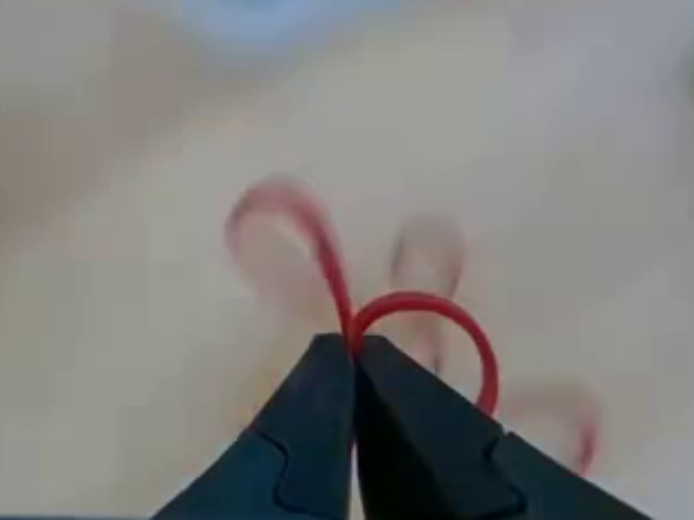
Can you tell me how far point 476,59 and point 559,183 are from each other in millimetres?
57

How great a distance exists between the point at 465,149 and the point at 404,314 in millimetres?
67

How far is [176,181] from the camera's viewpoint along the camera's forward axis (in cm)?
27.6

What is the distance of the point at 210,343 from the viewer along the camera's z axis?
273 mm

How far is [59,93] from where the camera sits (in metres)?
0.274

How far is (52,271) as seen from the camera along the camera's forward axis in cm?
27.0

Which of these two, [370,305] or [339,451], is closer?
[339,451]

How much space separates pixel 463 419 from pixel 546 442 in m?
0.217

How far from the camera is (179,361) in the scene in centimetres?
27.2

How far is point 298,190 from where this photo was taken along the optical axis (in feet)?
0.919

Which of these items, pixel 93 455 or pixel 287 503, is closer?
pixel 287 503

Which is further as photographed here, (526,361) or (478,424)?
(526,361)

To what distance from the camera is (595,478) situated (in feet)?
0.927

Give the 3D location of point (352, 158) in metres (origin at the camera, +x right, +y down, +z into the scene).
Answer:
(0.001, -0.039, 0.283)

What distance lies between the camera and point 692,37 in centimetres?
29.7

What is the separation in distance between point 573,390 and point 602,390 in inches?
0.43

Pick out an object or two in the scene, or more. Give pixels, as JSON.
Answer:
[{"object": "red rubber band", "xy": [424, 311]}]

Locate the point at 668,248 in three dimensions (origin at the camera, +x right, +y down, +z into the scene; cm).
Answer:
(12.0, -0.5, 29.0)
